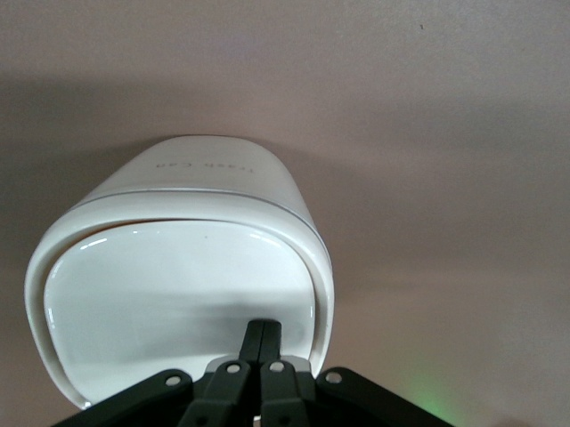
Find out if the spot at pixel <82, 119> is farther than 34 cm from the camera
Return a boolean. False
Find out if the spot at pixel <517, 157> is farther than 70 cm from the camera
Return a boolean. False
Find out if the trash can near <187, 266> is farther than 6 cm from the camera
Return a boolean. True
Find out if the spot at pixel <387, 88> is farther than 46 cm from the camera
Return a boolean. False
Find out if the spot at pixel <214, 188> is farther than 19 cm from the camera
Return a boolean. False
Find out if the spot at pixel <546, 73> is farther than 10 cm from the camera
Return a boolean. True
